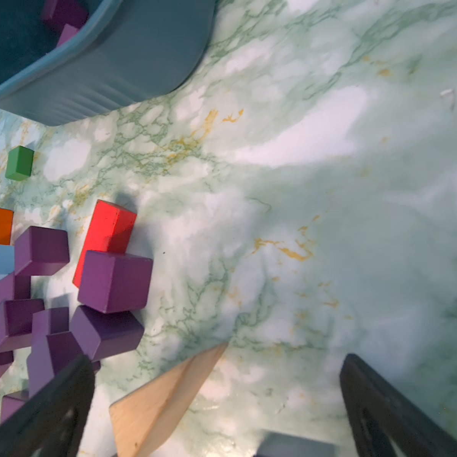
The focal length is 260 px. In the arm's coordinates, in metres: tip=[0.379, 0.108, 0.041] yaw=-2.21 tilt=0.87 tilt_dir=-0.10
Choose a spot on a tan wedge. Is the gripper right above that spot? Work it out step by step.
Tan wedge: at (167, 395)
Spot straight below the gripper: (246, 352)
Offset right in the image ≈ -0.023 m
Offset up in the image ≈ -0.013 m
Image right, in the arm's axes = (cos(yaw), sin(yaw)) = (cos(-2.21), sin(-2.21)) = (-0.597, -0.803)
Image up, in the arm's axes = (-sin(yaw), cos(yaw)) = (0.803, -0.597)
Move = offset right × image right + offset up × image up = -0.023 × (-0.597, -0.803) + (-0.013) × (0.803, -0.597) = (0.003, 0.026) m
Target = tip + move = (0.379, 0.108) + (0.003, 0.026) = (0.382, 0.134) m
Distance to move = √(0.003² + 0.026²) = 0.026 m
Lined up (within 0.02 m)? 0.026 ≥ 0.02, so no
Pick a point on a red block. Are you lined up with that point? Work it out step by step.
Red block: at (107, 233)
Spot straight below the gripper: (246, 352)
Offset right in the image ≈ -0.090 m
Offset up in the image ≈ 0.060 m
Image right, in the arm's axes = (cos(yaw), sin(yaw)) = (cos(-2.21), sin(-2.21)) = (-0.597, -0.803)
Image up, in the arm's axes = (-sin(yaw), cos(yaw)) = (0.803, -0.597)
Move = offset right × image right + offset up × image up = -0.090 × (-0.597, -0.803) + 0.060 × (0.803, -0.597) = (0.102, 0.036) m
Target = tip + move = (0.379, 0.108) + (0.102, 0.036) = (0.481, 0.144) m
Distance to move = √(0.102² + 0.036²) = 0.108 m
Lined up (within 0.02 m)? 0.108 ≥ 0.02, so no
